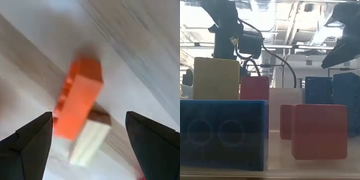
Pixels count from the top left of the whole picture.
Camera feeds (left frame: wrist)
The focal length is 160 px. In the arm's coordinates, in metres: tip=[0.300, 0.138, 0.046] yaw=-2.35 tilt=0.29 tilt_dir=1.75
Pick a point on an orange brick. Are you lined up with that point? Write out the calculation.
Orange brick: at (77, 100)
Spot straight below the gripper: (90, 108)
Gap right in the picture ~ -0.009 m
Gap up in the picture ~ 0.008 m
Picture right, in the arm's axes = (cos(yaw), sin(yaw)) = (cos(-2.35), sin(-2.35)) = (-0.703, -0.711)
Picture up, in the arm's axes = (-sin(yaw), cos(yaw)) = (0.711, -0.703)
Move = gap right * picture right + gap up * picture up = -0.009 * (-0.703, -0.711) + 0.008 * (0.711, -0.703) = (0.012, 0.001) m
New position = tip + move = (0.300, 0.138) + (0.012, 0.001) = (0.312, 0.139) m
Length of the move = sqrt(0.012**2 + 0.001**2) = 0.012 m
Lined up (within 0.02 m)? 0.012 < 0.02, so yes
